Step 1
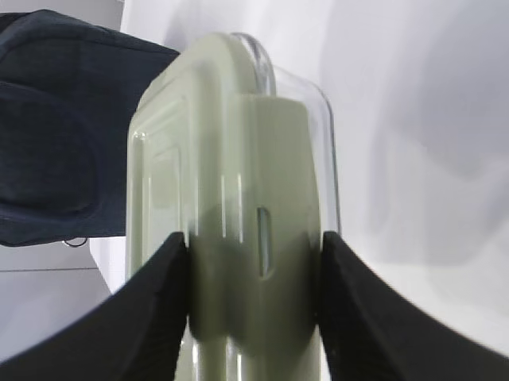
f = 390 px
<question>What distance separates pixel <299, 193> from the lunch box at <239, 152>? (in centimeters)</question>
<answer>The distance is about 1.9 centimeters.</answer>
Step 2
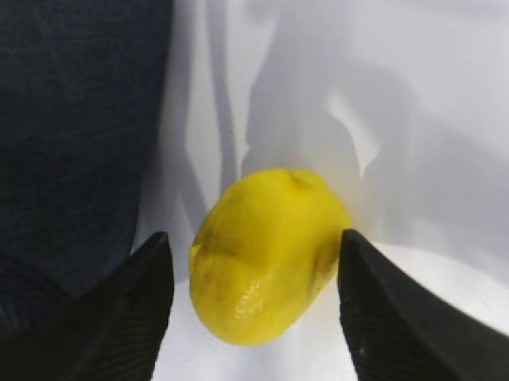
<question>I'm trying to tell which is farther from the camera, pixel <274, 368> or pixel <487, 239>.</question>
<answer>Pixel <274, 368> is further.</answer>
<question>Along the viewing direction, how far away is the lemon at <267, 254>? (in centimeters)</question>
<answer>I'd say 12.0 centimeters.</answer>
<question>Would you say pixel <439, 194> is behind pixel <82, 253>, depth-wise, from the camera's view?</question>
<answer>no</answer>
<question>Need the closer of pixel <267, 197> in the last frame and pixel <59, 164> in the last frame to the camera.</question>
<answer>Pixel <267, 197> in the last frame is nearer.</answer>
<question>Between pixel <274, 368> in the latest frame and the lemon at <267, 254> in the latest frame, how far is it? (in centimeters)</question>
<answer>Approximately 8.1 centimeters.</answer>
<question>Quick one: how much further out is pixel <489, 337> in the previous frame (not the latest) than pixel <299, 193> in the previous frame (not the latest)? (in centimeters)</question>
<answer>Pixel <489, 337> in the previous frame (not the latest) is 5.7 centimeters farther back.</answer>
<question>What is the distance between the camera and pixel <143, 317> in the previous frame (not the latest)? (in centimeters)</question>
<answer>The camera is 7.4 centimeters from pixel <143, 317> in the previous frame (not the latest).</answer>
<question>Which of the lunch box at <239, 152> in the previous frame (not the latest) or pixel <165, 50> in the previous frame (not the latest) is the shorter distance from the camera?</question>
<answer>The lunch box at <239, 152> in the previous frame (not the latest), I think.</answer>
